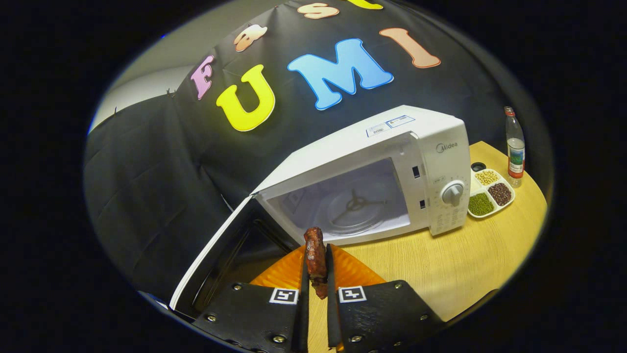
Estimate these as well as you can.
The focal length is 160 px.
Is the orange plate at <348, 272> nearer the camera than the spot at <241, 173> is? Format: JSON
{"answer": true}
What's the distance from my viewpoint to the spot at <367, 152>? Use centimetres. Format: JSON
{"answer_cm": 19.6}
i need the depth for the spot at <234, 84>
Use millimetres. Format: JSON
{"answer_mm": 549}
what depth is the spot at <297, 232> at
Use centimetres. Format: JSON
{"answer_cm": 36.0}
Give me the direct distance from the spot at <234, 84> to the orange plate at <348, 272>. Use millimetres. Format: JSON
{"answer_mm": 876}
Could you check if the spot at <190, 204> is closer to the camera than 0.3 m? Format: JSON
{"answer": false}
